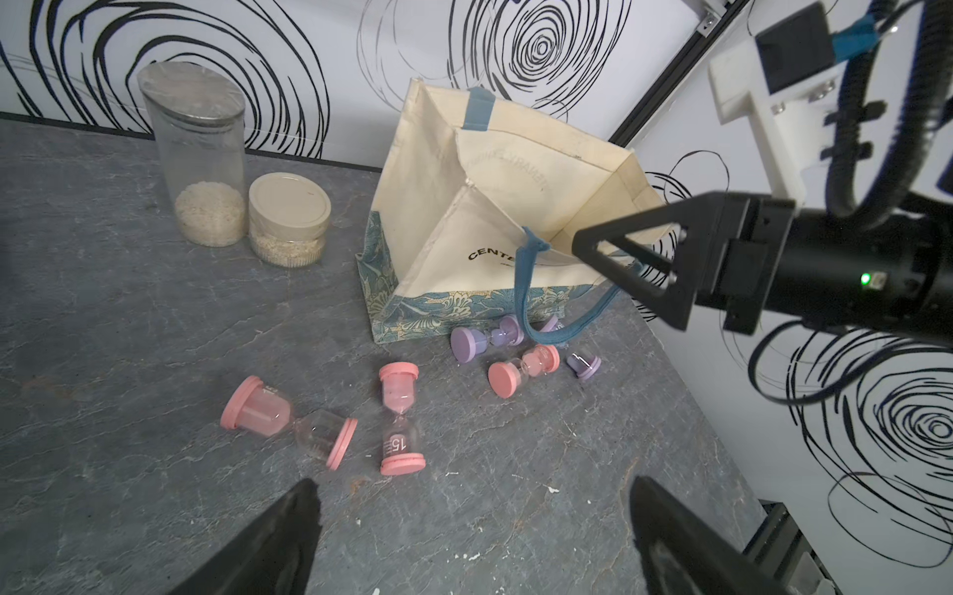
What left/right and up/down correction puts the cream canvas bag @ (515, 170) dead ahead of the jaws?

Roughly 2 inches to the right and 1 inch up.

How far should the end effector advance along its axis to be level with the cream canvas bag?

The cream canvas bag: 16 inches.

